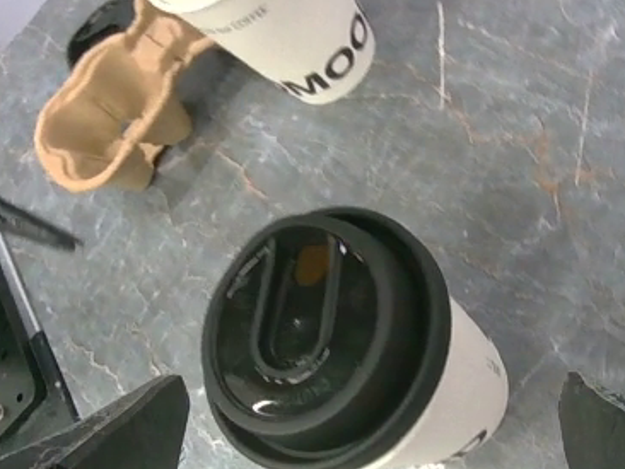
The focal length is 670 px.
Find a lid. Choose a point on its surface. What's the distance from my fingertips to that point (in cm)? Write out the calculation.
Where the fingertips would meet: at (372, 395), depth: about 14.9 cm
Lid: at (309, 312), depth: about 20.9 cm
Forward = object depth - fingertip depth = 20.9 - 14.9 = 6.0 cm
Right of the fingertips: about -2.0 cm
Down from the fingertips: about -1.7 cm
Total distance = sqrt(forward^2 + right^2 + down^2) = sqrt(6.0^2 + (-2.0)^2 + (-1.7)^2) = 6.5 cm
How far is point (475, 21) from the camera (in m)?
0.364
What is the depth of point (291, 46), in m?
0.341
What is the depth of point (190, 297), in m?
0.406
